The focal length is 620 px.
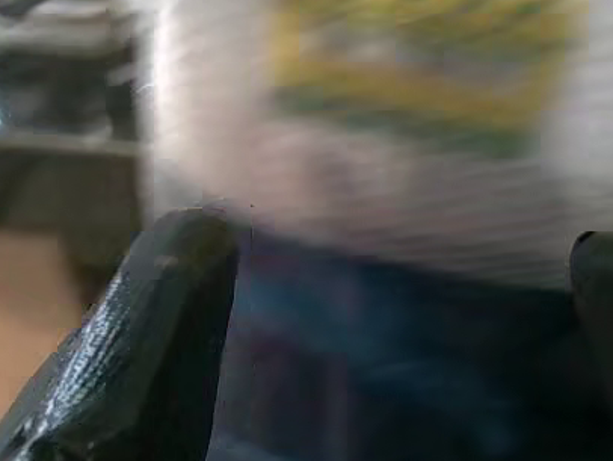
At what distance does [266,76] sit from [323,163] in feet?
0.131

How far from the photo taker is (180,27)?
0.188 meters

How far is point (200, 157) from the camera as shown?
0.242 meters

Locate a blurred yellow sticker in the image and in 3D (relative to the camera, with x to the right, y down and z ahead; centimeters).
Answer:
(431, 8), at (3.3, -5.9, 15.9)

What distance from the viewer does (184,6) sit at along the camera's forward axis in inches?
7.12

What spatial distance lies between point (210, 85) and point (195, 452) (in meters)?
0.144

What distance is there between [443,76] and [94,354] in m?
0.137

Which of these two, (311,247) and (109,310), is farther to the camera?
(311,247)

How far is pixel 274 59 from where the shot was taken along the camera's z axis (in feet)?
0.609

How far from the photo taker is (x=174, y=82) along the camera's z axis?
0.698ft

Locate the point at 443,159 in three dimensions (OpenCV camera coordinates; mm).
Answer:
(45, -23, 199)

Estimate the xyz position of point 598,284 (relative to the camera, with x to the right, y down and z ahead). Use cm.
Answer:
(4.4, 0.8, 9.1)

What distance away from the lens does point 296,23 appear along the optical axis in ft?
0.568

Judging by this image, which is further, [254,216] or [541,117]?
[254,216]

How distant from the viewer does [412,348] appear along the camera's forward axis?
0.302m

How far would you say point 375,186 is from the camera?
21.9 cm

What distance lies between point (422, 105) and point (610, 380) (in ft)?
0.370

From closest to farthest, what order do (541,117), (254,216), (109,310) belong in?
(109,310) < (541,117) < (254,216)
